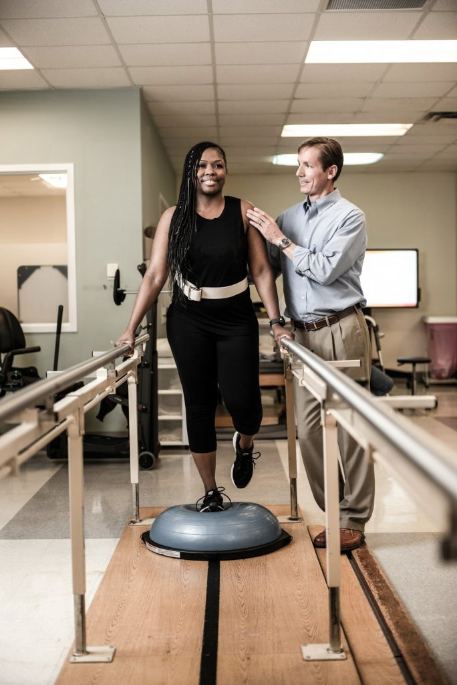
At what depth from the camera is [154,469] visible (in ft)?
13.4

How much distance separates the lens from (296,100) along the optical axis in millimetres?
5293

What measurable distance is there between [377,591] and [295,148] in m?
5.77

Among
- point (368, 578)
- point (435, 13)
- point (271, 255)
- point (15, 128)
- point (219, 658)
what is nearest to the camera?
point (219, 658)

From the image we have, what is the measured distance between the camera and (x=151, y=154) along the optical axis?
18.6 feet

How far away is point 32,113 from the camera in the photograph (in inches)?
192

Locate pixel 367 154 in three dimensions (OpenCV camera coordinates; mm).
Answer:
(1594, -2152, 7367)

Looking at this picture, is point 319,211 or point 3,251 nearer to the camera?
point 319,211

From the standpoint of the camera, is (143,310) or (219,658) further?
(143,310)

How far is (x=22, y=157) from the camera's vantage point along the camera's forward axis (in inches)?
192

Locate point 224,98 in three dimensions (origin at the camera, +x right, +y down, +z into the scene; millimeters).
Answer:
(-35, -1974, 5207)

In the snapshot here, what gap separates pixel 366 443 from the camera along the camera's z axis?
118cm

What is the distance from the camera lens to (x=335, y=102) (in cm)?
538

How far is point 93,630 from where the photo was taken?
1.79 metres

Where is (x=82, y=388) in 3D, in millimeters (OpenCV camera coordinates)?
(-379, 121, 1674)

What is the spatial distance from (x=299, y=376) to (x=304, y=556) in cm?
72

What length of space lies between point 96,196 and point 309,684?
4.06 m

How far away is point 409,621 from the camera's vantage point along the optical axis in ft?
6.15

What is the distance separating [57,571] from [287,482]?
5.30 ft

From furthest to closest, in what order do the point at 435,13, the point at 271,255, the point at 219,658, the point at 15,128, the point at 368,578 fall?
the point at 15,128
the point at 435,13
the point at 271,255
the point at 368,578
the point at 219,658

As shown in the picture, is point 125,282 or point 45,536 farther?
point 125,282

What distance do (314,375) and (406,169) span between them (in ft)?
23.6

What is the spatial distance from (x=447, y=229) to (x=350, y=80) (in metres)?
4.20
